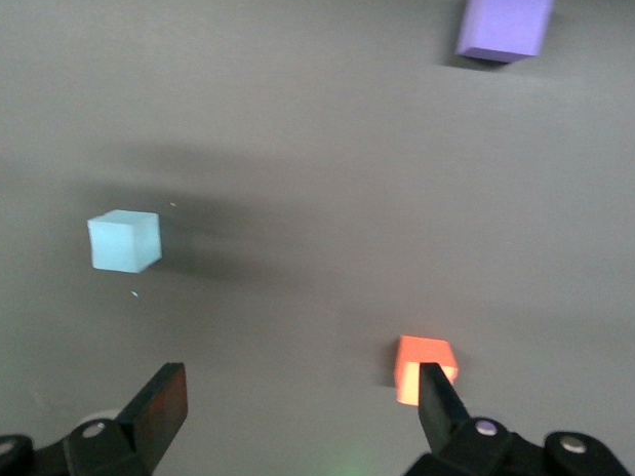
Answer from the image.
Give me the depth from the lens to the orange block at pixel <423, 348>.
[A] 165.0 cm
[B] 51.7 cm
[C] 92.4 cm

[B]

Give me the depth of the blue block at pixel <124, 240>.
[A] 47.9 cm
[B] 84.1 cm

[A]

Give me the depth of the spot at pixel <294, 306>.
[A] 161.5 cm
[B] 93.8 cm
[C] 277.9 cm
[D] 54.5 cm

[D]

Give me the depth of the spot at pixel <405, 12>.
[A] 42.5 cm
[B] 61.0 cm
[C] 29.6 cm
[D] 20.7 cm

[A]

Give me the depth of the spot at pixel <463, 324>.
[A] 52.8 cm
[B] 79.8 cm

[A]

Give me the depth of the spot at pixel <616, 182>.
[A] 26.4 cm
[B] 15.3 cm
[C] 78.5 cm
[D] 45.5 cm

[D]

